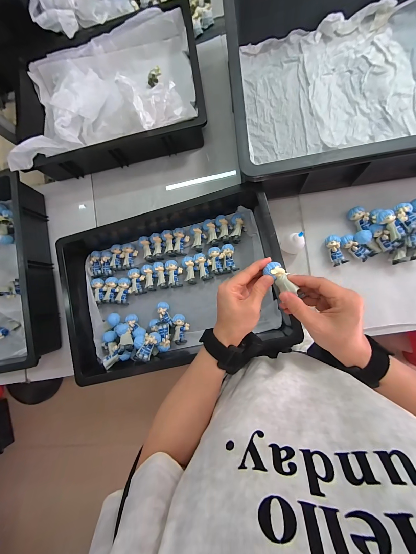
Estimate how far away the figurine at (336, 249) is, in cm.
45.0
